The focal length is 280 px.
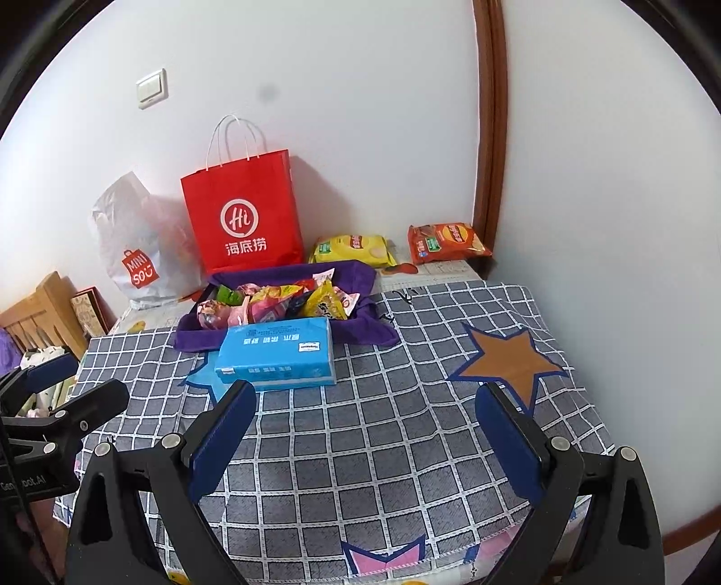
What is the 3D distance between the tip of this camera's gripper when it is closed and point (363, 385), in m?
0.238

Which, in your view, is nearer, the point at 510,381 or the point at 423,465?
the point at 423,465

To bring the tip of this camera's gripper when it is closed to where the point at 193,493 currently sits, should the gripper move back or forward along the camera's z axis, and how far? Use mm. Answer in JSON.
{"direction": "back", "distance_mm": 77}

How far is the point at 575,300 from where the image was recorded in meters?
0.407

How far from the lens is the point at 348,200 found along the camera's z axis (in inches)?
24.62

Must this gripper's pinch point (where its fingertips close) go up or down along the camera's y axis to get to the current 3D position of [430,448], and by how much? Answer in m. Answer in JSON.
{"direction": "down", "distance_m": 0.117}

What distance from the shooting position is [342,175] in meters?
0.588

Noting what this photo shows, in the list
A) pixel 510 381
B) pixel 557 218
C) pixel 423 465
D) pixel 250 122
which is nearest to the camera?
pixel 423 465

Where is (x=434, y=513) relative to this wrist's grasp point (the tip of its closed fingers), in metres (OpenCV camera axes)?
(0.065, 0.167, 0.083)

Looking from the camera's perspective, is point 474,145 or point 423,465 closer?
point 423,465

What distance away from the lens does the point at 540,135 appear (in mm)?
395

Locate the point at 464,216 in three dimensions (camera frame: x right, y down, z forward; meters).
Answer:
(0.261, -0.242, 0.688)

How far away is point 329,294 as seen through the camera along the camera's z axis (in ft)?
1.453

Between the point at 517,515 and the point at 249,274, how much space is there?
62.1 centimetres

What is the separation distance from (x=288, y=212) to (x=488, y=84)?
0.545 meters

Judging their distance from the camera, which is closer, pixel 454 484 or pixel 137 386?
pixel 454 484

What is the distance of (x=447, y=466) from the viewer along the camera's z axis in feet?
0.807

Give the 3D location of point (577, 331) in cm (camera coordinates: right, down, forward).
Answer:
(38.9, 4.7, 40.7)

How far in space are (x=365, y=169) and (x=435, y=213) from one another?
0.215 m

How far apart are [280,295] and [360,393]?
8.00 inches

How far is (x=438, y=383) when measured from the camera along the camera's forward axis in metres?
0.349

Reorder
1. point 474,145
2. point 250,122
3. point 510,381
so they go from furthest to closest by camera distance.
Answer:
point 474,145, point 250,122, point 510,381

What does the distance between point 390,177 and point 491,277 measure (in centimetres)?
38.6

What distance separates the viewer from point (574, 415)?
0.275 m

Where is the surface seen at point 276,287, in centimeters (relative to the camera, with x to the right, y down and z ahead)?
(-14.6, -3.2, 43.6)

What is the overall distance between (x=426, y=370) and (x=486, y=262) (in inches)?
19.59

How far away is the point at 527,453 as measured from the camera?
0.065m
